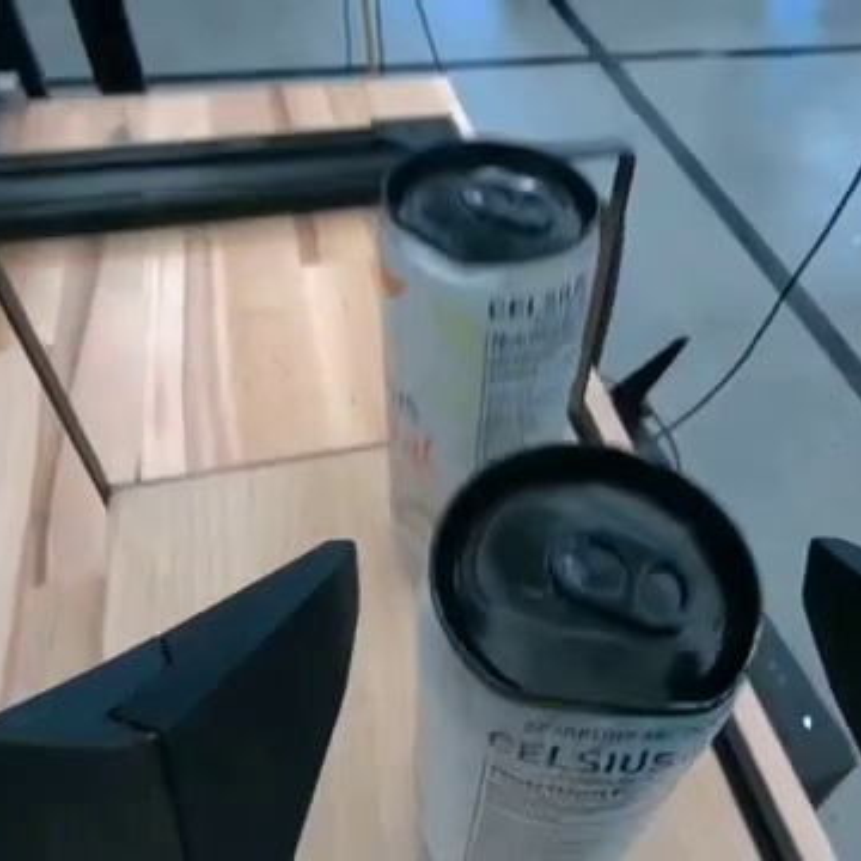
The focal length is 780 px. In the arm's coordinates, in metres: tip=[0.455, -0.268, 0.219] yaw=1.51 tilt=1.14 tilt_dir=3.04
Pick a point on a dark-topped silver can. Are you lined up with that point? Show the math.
Dark-topped silver can: at (582, 646)
Spot straight below the gripper: (585, 597)
Gap right in the image ≈ -0.001 m
Gap up in the image ≈ -0.008 m
Image right, in the arm's axes = (cos(yaw), sin(yaw)) = (cos(1.51), sin(1.51)) = (0.061, 0.998)
Image up, in the arm's axes = (-sin(yaw), cos(yaw)) = (-0.998, 0.061)
Move = gap right × image right + gap up × image up = -0.001 × (0.061, 0.998) + (-0.008) × (-0.998, 0.061) = (0.008, -0.001) m
New position = tip + move = (0.455, -0.268) + (0.008, -0.001) = (0.463, -0.269) m
Length of the move = √(0.008² + (-0.001)²) = 0.008 m
Lined up (within 0.02 m)? 0.008 < 0.02, so yes
